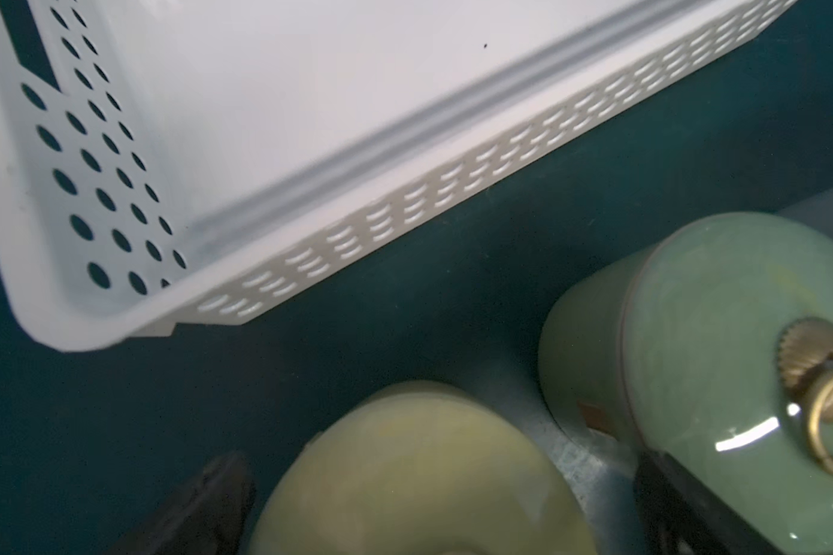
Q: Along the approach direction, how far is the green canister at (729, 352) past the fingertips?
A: about 1.1 cm
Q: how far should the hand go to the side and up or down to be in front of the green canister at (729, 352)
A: 6.7 cm right, 2.0 cm up
